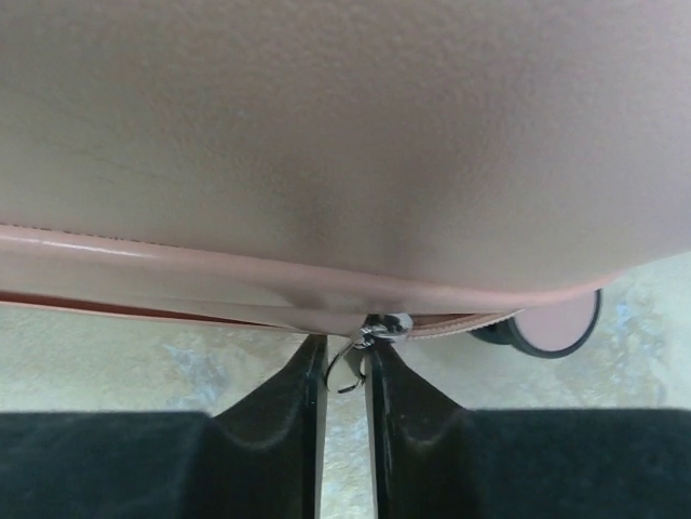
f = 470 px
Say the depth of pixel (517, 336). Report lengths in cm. roughly 20.6cm
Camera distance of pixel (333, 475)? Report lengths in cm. roughly 20.9cm
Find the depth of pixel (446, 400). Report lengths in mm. roughly 87mm
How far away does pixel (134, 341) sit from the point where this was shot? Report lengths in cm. roughly 20.0cm
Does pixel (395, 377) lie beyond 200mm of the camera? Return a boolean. false
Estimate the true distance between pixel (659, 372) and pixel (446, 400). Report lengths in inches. roughly 10.7in
